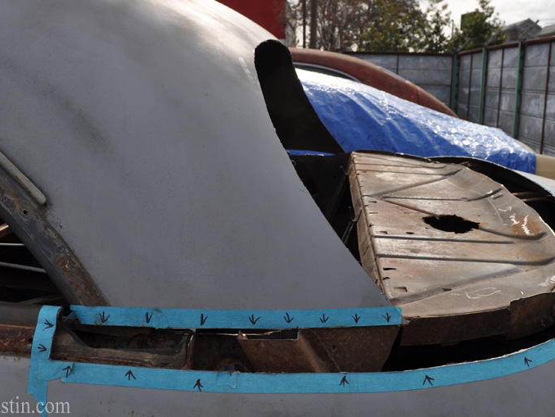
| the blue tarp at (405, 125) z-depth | 370.1 cm |
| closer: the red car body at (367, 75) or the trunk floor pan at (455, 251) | The trunk floor pan |
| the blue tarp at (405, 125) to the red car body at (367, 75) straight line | 117.6 cm |
